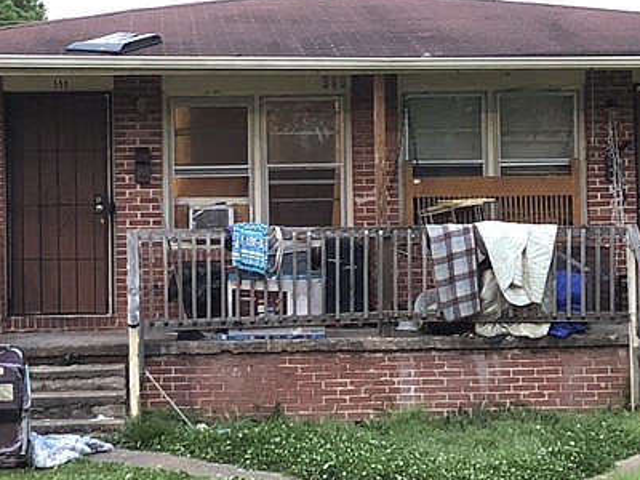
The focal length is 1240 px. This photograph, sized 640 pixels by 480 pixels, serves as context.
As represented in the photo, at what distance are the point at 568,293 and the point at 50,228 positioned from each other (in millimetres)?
4596

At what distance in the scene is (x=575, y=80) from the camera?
11.3 m

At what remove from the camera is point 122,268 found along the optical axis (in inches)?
436

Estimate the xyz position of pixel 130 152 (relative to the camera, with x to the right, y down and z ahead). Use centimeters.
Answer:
(-169, -78, 1102)

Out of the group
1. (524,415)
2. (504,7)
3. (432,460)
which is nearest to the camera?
(432,460)

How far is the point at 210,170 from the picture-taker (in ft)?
37.0

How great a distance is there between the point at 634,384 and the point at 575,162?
2.38m

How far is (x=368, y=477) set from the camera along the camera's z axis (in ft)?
25.0

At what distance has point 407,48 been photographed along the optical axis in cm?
1056

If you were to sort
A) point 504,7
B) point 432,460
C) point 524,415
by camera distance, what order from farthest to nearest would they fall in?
point 504,7
point 524,415
point 432,460

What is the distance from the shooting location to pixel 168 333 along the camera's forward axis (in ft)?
34.2

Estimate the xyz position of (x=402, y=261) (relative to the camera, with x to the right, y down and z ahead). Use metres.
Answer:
(0.72, 0.19, 10.94)

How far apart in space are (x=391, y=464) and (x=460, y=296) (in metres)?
2.49

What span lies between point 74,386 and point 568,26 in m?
5.83

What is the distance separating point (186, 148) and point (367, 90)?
1.72 meters

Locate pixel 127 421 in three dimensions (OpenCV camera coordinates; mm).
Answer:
(-1468, 1382, 9414)

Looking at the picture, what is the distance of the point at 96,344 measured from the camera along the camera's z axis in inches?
393

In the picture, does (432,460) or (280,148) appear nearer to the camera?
(432,460)

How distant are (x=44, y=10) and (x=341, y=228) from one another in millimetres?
34658

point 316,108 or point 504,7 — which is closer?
point 316,108

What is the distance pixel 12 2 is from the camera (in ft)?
136

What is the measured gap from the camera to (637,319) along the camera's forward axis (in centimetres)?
1005

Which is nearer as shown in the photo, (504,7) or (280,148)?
(280,148)
